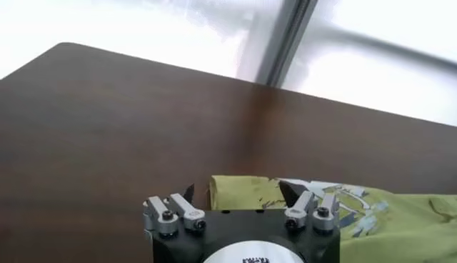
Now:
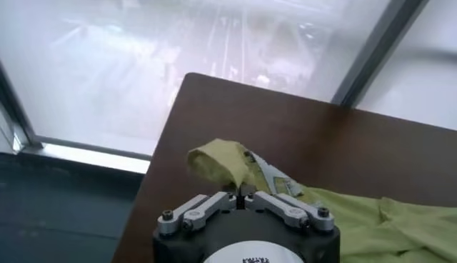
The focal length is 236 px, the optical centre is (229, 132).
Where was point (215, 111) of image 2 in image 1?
[84, 77]
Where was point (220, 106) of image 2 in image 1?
[94, 73]
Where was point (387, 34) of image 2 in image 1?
[296, 9]
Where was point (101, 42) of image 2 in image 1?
out of view
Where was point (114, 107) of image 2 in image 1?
hidden
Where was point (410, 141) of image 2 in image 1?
[319, 112]
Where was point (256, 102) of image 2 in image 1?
[146, 72]
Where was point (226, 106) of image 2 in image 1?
[102, 73]
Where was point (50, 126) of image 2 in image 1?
out of view
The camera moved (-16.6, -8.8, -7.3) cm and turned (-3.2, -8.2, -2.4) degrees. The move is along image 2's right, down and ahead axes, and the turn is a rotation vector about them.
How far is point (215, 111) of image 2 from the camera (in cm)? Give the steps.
Same point in image 1: (84, 77)
Lens distortion: small
Corrected for the turn = (84, 77) rotated by (3.2, 8.2, 2.4) degrees = (128, 62)
Parallax in x = 128 - 215 = -87 px
Pixels from centre = 128 - 229 = -101 px
Depth = (focal length * move right - pixels from centre * move ahead) / parallax = (236 * (-16.6) - (-101) * (-7.3)) / (-87) = (-3917.6 - 737.3) / (-87) = -4654.9 / (-87) = 53.5 cm
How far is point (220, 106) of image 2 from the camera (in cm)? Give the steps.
Same point in image 1: (94, 73)
Lens distortion: small
Corrected for the turn = (94, 73) rotated by (3.2, 8.2, 2.4) degrees = (137, 59)
Parallax in x = 137 - 220 = -83 px
Pixels from centre = 137 - 229 = -92 px
Depth = (focal length * move right - pixels from centre * move ahead) / parallax = (236 * (-16.6) - (-92) * (-7.3)) / (-83) = (-3917.6 - 671.6) / (-83) = -4589.2 / (-83) = 55.3 cm
